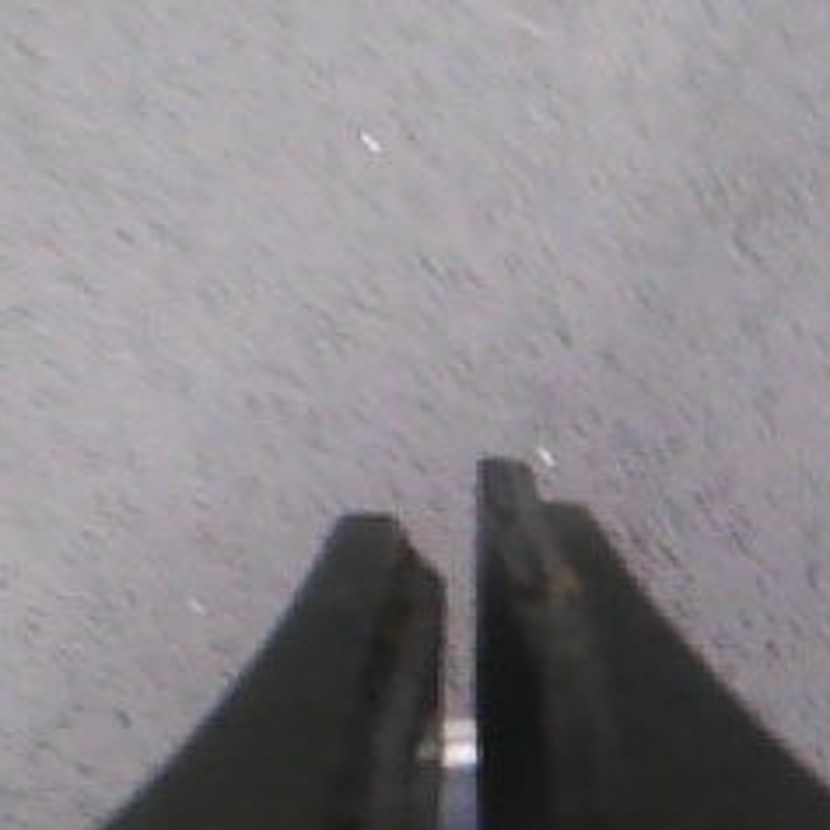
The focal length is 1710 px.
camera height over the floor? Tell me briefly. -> It's 38.5 cm up.
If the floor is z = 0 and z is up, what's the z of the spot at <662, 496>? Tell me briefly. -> Its height is 0.0 cm.
